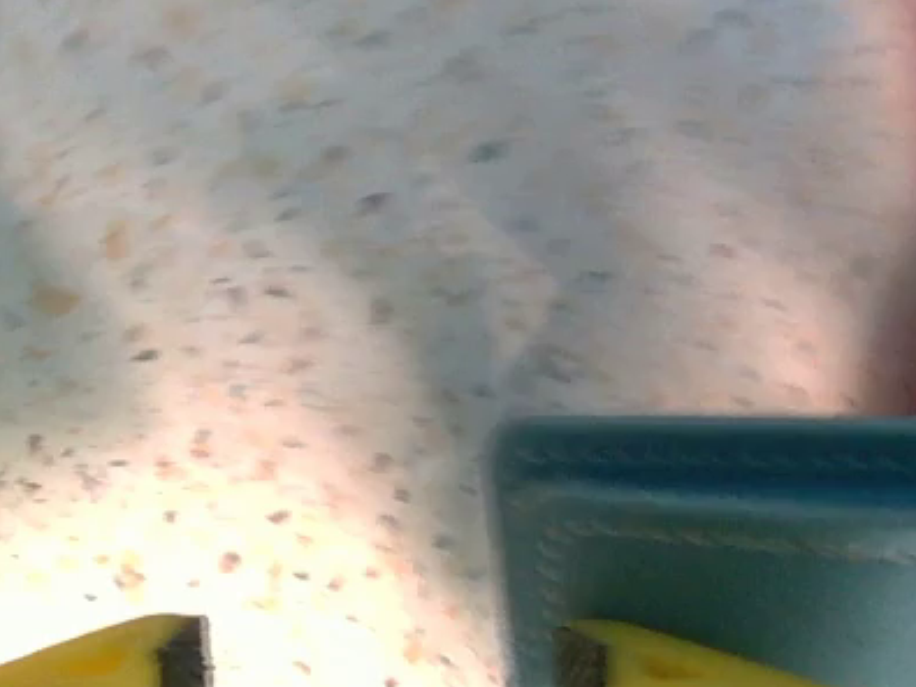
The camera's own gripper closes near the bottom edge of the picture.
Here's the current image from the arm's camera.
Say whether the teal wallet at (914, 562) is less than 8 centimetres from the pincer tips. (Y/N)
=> Y.
